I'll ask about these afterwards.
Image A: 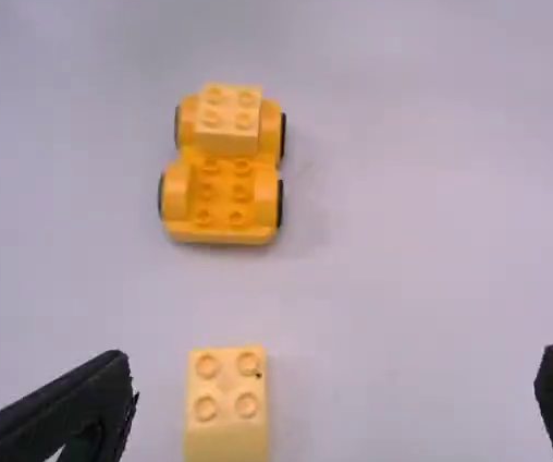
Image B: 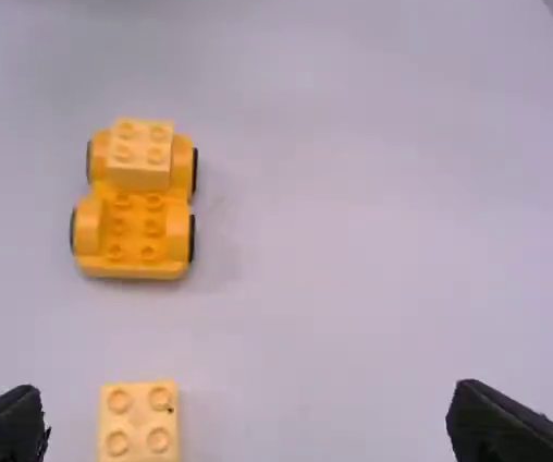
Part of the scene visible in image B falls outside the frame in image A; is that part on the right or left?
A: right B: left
A: right
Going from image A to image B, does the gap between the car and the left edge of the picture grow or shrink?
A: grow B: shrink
B: shrink
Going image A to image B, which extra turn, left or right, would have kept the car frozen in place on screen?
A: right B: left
B: left
